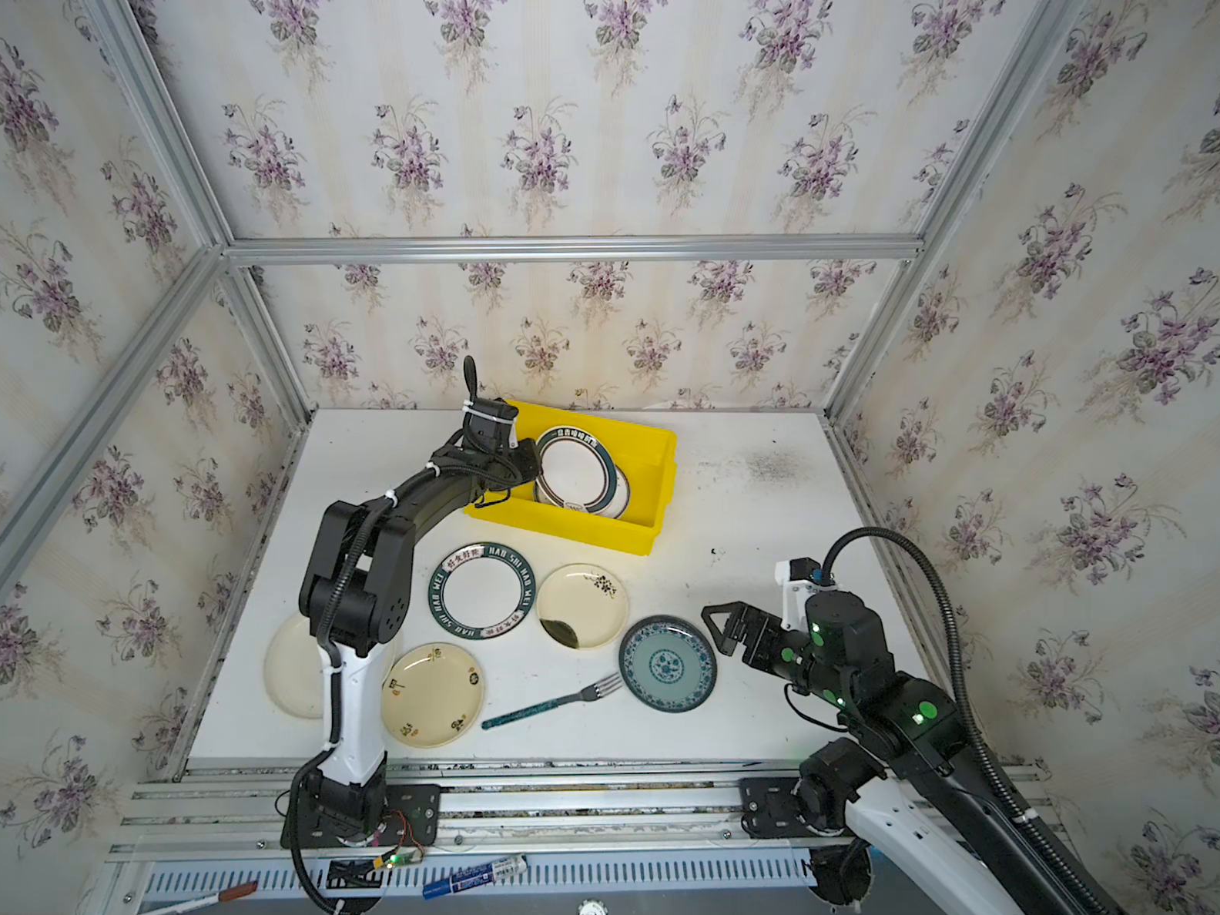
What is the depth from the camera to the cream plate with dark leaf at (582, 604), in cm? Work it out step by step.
Edge pixels: (550, 636), (613, 573)
Real size: about 15.2 cm
Apparent size = sqrt((613 - 550)^2 + (636 - 573)^2) = 89 px
Focal length: about 560 px
Depth = focal length * real size / apparent size = 560 * 15.2 / 89 = 95.6 cm
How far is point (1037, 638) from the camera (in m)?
0.79
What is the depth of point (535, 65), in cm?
83.3
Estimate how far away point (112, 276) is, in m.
0.75
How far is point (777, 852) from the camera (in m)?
0.72
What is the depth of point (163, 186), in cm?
83.9
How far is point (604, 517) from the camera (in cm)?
102.4
